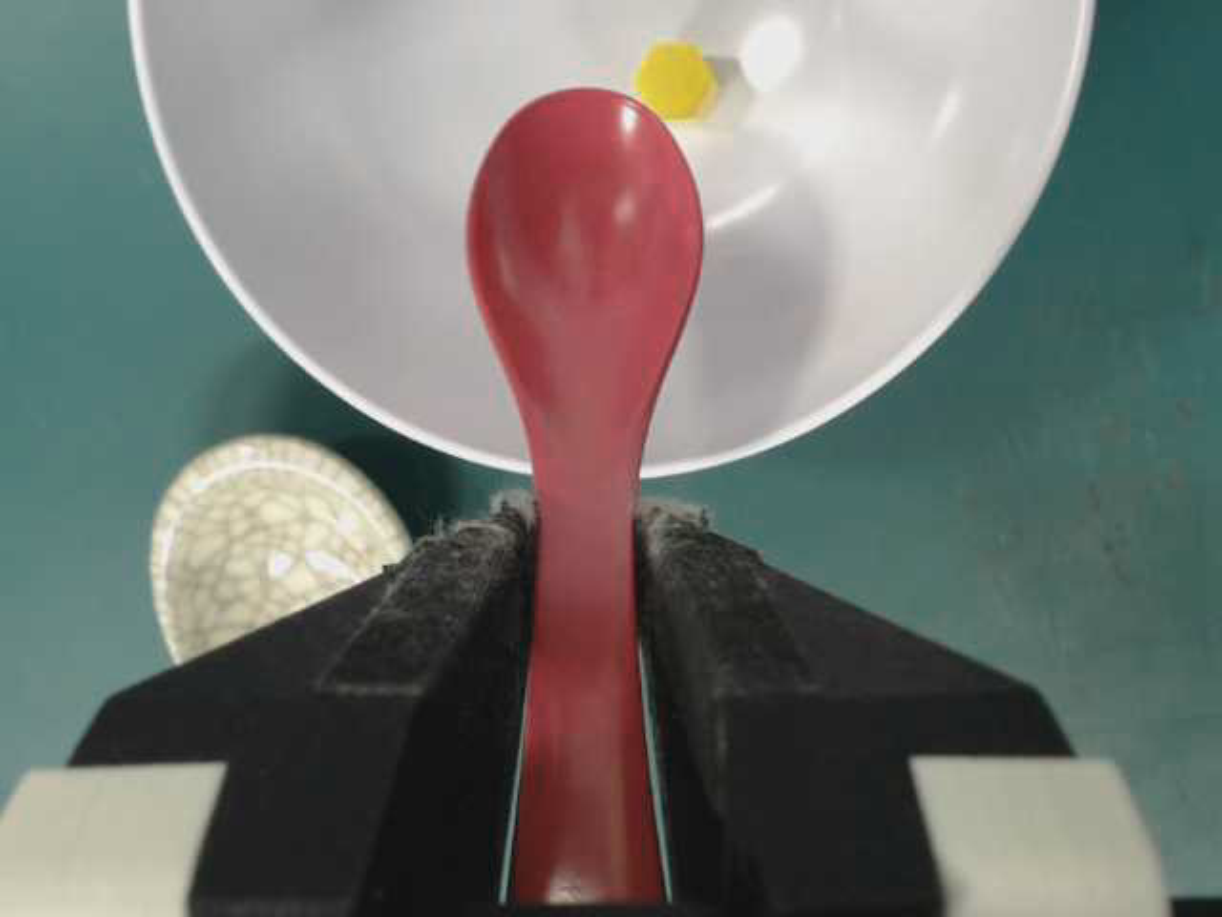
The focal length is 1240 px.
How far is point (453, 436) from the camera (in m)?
0.205
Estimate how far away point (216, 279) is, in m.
0.281
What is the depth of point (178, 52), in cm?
20.2
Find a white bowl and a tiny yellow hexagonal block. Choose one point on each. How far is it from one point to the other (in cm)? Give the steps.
White bowl: pixel (871, 157), depth ≈ 21.6 cm
Tiny yellow hexagonal block: pixel (676, 85), depth ≈ 22.0 cm
Difference across the image ≈ 3.6 cm
Depth difference = 22.0 - 21.6 = 0.4 cm
Distance = √(difference across the image² + depth difference²) = √(3.6² + 0.4²) = 3.6 cm
